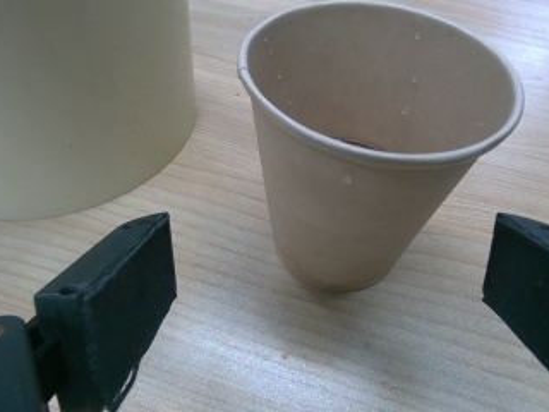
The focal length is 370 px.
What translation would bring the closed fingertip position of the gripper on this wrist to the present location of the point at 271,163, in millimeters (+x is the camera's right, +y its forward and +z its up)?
(-16, -7, 18)

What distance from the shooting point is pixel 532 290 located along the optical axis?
72mm

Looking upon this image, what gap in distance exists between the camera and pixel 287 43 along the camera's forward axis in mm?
120

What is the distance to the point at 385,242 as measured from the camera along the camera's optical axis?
113 millimetres

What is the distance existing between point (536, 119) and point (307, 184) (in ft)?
0.65

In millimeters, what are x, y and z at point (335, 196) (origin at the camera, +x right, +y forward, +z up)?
(16, 94, 2)

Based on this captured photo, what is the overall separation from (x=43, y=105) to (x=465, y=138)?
0.460 feet

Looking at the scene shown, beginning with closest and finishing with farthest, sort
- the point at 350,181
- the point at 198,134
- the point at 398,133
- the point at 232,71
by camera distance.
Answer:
the point at 350,181 < the point at 398,133 < the point at 198,134 < the point at 232,71

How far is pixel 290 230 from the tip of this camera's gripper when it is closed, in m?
0.02

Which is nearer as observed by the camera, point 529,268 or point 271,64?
point 529,268

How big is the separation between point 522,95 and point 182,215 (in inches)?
5.25

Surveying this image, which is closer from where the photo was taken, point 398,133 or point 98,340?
point 98,340

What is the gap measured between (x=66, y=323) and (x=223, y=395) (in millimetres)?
78

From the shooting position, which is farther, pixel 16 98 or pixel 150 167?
pixel 150 167

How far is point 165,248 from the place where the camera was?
9.1 cm

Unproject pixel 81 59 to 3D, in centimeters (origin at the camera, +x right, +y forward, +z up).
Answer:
(-6.4, 12.7, 4.9)

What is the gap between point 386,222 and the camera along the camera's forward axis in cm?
10.1

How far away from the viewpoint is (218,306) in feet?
0.47

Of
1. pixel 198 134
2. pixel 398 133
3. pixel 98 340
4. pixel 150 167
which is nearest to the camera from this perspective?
pixel 98 340

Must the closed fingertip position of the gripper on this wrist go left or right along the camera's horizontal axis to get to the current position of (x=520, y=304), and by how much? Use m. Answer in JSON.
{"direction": "right", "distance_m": 0.037}

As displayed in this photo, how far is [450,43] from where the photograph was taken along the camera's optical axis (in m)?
0.12

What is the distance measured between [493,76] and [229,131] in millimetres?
132

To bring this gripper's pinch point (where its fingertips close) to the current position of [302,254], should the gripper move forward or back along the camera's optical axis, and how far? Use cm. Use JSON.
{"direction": "forward", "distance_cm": 1.9}

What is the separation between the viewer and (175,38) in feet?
0.53

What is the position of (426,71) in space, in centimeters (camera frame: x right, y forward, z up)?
(5.2, 12.5, 4.6)

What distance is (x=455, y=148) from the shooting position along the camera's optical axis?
0.12m
